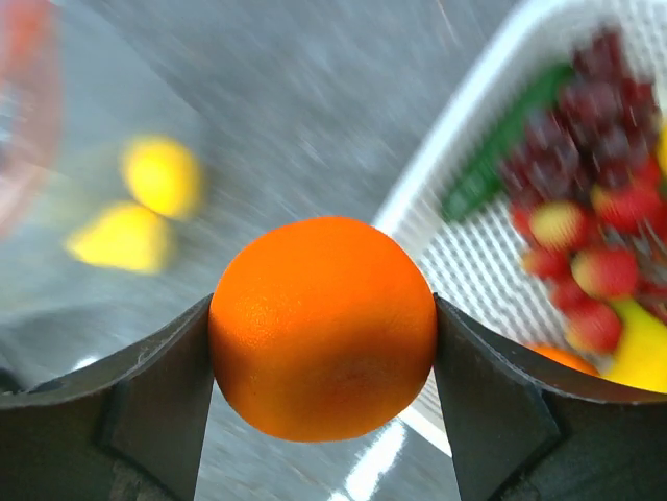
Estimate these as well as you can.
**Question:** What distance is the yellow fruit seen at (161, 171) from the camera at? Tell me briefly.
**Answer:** 0.39 metres or so.

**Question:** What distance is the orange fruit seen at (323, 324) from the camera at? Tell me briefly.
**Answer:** 0.11 metres or so.

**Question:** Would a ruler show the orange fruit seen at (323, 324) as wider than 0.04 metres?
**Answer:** Yes

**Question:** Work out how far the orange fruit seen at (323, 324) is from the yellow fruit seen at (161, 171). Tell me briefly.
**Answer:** Best guess: 0.34 metres.

